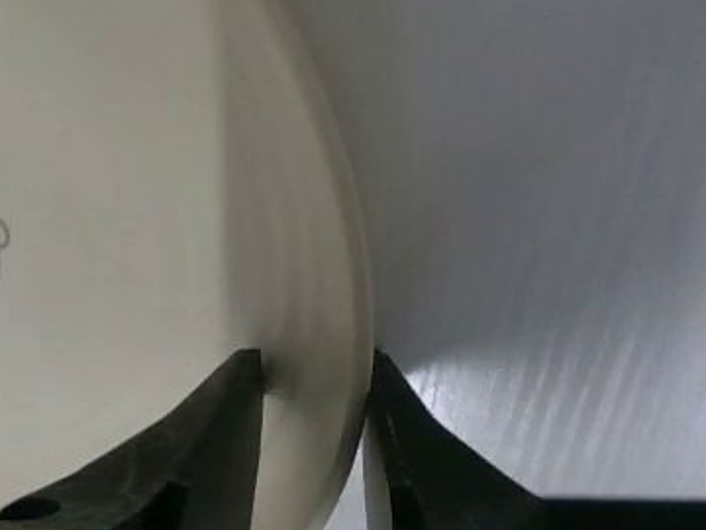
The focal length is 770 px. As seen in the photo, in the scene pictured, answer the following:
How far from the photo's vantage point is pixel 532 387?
0.14 metres

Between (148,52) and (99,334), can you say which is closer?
(148,52)

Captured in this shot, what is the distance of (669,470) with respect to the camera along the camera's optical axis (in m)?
0.14

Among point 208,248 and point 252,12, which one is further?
point 208,248

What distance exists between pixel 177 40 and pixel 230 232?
33mm

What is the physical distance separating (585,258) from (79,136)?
88 millimetres

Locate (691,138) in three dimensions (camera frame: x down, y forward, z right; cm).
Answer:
(-1.9, 11.8, 5.2)

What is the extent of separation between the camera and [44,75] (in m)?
0.13

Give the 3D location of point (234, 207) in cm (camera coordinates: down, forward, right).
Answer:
(-1.0, 13.0, -2.0)

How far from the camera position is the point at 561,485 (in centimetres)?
15.1

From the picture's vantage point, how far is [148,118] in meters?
0.13

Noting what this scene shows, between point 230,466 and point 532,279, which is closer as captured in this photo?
point 230,466

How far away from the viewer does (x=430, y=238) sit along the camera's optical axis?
0.434 feet

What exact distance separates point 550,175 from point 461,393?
0.04 meters

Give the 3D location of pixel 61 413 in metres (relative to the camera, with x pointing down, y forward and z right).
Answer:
(0.031, 0.160, -0.061)

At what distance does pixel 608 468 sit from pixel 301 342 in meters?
0.06

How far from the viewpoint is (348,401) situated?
0.14m

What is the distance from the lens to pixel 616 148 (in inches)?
4.75

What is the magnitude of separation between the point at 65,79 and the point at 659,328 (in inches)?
4.26

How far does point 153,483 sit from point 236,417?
0.03 metres

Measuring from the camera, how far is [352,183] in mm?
127
